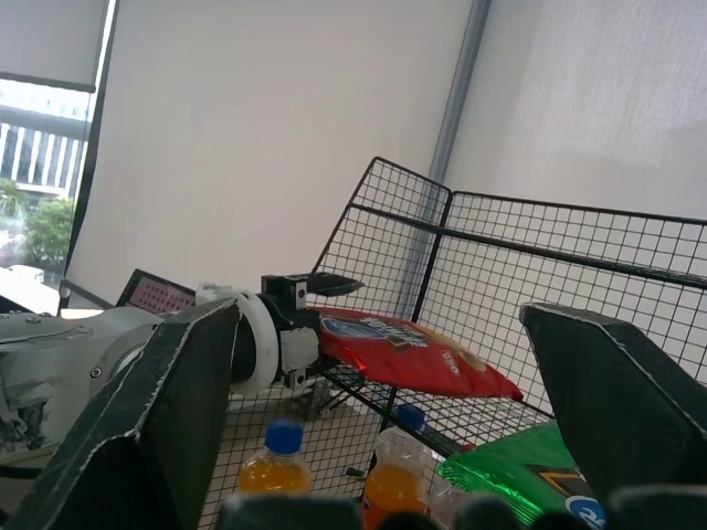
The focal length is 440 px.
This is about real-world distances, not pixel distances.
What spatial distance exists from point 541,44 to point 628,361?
85.9cm

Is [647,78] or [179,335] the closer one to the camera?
[179,335]

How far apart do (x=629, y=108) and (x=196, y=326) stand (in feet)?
2.578

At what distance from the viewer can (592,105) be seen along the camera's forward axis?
69.9 cm

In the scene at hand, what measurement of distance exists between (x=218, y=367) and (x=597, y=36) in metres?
0.849

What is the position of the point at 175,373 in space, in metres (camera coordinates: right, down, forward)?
(-0.027, 0.017, 0.068)

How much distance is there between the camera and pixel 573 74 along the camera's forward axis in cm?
72.4

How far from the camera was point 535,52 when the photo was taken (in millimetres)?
772

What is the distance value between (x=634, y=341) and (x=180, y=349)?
0.246 feet

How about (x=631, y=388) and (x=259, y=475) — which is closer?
(x=631, y=388)

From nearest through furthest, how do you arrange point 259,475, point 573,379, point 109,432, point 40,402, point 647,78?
1. point 109,432
2. point 573,379
3. point 40,402
4. point 259,475
5. point 647,78

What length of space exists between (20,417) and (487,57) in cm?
88.5

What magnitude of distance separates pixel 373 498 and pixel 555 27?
2.604ft

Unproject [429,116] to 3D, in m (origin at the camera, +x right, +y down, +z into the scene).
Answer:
(0.161, -0.291, 0.855)

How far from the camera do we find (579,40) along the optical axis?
721 mm

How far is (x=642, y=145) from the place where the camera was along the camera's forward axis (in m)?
0.646

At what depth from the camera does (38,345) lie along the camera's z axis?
204 mm

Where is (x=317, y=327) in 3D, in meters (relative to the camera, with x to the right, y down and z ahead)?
(-0.022, 0.046, 0.322)

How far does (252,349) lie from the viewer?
0.865ft

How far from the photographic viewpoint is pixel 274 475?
13.06 inches

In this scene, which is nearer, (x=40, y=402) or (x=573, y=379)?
(x=573, y=379)

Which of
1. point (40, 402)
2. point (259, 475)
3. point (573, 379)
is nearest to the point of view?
point (573, 379)

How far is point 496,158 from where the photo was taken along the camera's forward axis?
803 millimetres
